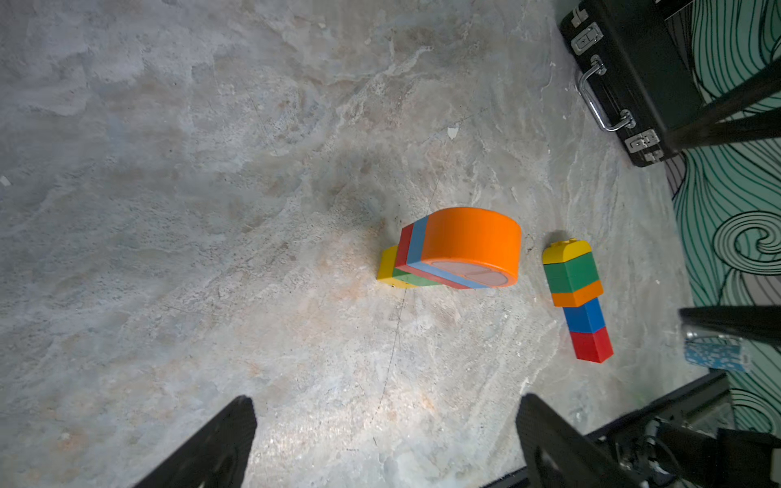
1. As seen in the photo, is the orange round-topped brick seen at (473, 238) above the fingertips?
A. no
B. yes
B
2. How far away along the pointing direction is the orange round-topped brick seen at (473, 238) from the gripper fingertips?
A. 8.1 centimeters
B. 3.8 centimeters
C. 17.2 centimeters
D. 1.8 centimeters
A
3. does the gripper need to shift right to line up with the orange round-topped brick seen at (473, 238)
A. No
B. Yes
B
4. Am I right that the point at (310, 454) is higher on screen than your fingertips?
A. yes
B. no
B
